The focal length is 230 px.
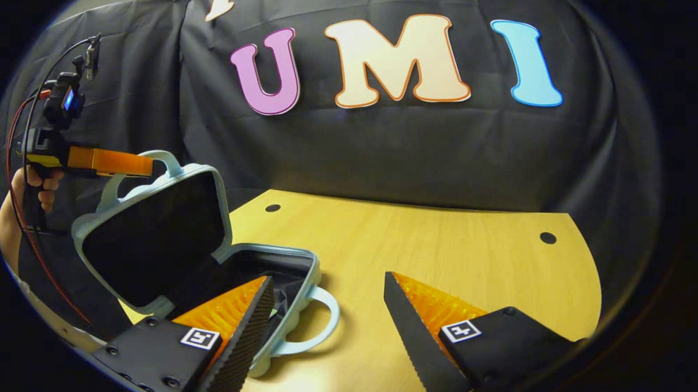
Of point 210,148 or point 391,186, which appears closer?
point 391,186

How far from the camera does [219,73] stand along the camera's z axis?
0.642 meters

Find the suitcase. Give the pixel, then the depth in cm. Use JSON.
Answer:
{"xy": [195, 253], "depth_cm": 34.5}

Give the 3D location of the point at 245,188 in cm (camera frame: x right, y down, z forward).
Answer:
(-43.2, -3.3, 87.6)

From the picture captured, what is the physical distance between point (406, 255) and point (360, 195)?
1.022ft

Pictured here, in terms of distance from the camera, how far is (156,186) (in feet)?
0.837

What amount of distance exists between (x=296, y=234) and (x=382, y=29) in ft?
2.279

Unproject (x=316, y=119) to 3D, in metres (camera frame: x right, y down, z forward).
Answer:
(-0.092, -0.255, 0.623)

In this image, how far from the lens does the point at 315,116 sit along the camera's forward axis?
2.031 ft

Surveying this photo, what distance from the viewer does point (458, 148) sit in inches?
21.44

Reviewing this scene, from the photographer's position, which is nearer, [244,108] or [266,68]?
[266,68]

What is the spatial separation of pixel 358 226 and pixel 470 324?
1.660 ft

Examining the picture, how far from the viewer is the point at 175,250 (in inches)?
11.80

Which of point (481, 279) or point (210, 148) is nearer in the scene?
point (481, 279)

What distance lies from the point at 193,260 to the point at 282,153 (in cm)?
49.4

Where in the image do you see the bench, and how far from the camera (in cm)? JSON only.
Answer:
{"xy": [438, 253], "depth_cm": 45.1}

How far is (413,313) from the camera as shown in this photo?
0.099 meters

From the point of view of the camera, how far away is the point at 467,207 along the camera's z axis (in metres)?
0.608

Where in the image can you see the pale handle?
(170, 162)

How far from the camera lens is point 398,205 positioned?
2.177 feet
